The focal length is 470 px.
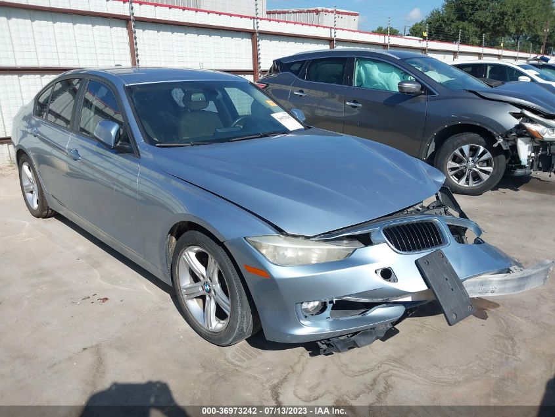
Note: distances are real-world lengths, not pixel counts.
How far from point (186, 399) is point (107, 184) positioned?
1747 mm

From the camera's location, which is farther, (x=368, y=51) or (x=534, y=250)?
(x=368, y=51)

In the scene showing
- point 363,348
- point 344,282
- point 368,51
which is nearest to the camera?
point 344,282

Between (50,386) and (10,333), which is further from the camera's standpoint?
(10,333)

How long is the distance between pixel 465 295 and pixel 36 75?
786 centimetres

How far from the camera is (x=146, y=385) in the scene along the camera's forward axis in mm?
2652

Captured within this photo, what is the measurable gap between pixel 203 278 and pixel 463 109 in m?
4.38

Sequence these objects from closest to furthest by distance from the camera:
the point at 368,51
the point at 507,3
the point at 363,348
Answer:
the point at 363,348 < the point at 368,51 < the point at 507,3

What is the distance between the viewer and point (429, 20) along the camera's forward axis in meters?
53.4

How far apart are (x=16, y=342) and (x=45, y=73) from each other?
632 cm

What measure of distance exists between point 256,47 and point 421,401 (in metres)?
10.4

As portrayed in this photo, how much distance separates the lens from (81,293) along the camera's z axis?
3.68m

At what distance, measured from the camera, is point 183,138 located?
3423mm

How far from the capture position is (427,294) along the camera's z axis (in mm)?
2530

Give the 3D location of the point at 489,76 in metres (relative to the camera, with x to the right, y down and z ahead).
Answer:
(4.76, -2.95, 10.64)

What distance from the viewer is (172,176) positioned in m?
3.01

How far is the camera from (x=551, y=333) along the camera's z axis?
3.11 meters

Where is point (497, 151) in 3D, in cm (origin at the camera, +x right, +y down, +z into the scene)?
(271, -70, 585)

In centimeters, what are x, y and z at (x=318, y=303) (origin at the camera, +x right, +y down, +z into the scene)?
(22, 51, 256)

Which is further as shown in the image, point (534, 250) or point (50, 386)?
point (534, 250)

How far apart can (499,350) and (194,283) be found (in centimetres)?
196

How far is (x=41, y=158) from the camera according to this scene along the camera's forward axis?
4.61m

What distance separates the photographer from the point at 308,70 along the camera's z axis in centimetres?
726
